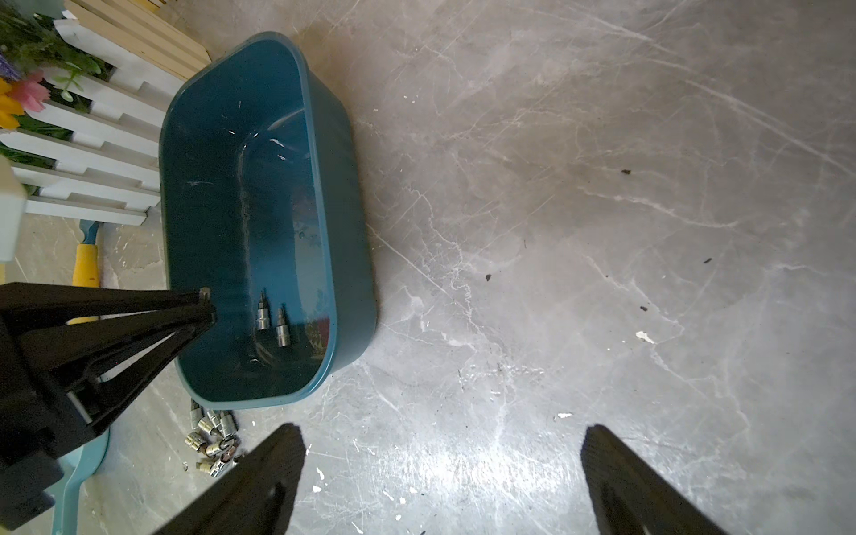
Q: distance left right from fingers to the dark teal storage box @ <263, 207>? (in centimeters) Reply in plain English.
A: The lateral shift required before the jaws line up with the dark teal storage box @ <263, 207> is 17.4 cm to the left.
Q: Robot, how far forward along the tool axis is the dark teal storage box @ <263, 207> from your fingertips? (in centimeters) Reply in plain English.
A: Counting only the direction the gripper points, the dark teal storage box @ <263, 207> is ahead of the jaw tips by 22.9 cm.
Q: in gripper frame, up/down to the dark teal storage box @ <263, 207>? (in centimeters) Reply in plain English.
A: For the arm to point straight at the dark teal storage box @ <263, 207>, its up/down shift in the gripper's own frame is 0.5 cm up.
